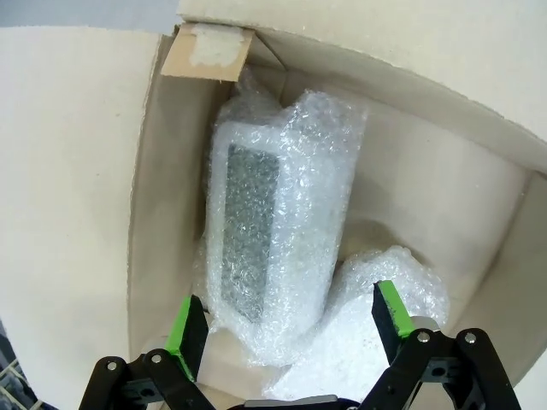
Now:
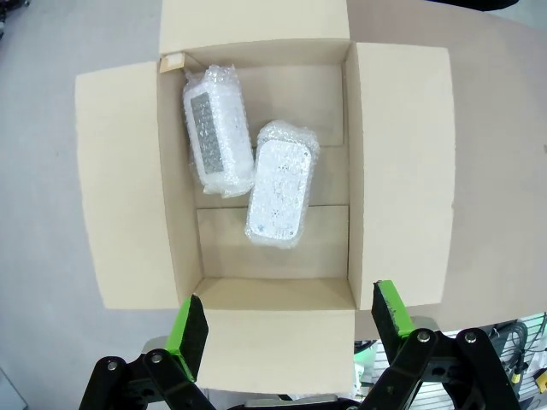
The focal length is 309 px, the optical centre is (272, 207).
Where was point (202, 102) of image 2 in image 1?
[258, 172]
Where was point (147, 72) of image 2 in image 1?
[130, 58]
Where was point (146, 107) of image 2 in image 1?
[111, 155]
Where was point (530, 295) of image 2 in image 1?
out of view
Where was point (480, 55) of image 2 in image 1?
out of view
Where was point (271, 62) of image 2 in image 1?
[430, 118]
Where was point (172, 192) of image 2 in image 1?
[150, 314]
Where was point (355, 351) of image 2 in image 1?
out of view
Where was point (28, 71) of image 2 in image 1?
out of view
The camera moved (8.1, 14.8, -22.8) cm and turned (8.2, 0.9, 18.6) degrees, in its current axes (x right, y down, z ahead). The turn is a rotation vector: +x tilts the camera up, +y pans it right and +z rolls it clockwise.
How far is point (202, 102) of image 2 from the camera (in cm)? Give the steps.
Same point in image 1: (258, 172)
Lens distortion: too large to triangulate
Estimated depth ~ 38.7 cm
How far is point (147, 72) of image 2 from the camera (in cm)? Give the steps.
Same point in image 1: (130, 58)
Lens distortion: too large to triangulate
Estimated depth ~ 34.7 cm
